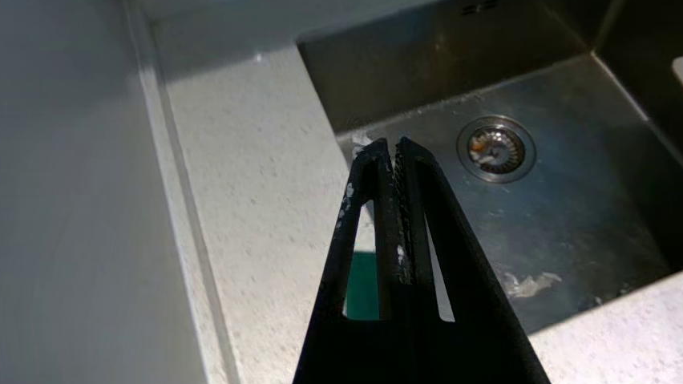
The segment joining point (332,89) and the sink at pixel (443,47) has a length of 16 cm.
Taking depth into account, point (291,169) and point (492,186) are 35 cm apart.
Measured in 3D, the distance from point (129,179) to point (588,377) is 39 cm.
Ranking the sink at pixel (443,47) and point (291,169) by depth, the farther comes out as the sink at pixel (443,47).
